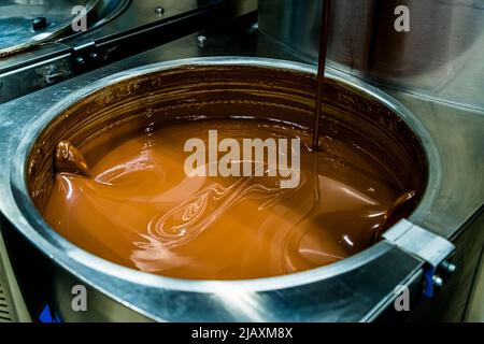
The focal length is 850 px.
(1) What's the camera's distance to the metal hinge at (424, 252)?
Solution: The metal hinge at (424, 252) sits about 87.9 centimeters away.
